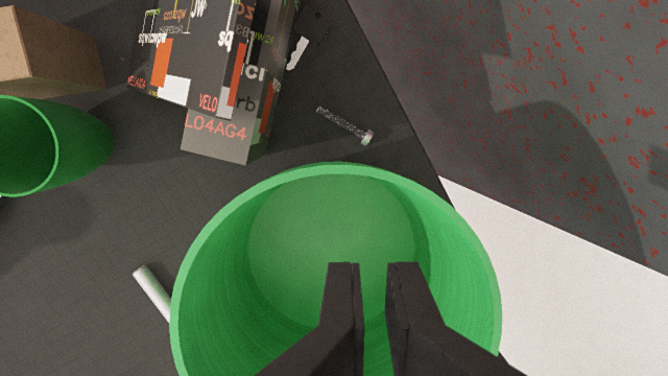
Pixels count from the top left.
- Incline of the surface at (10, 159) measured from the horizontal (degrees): 86
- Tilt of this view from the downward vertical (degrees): 9
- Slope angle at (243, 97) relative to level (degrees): 0
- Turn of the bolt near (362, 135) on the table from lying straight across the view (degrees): 30
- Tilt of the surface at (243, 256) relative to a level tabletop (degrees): 82
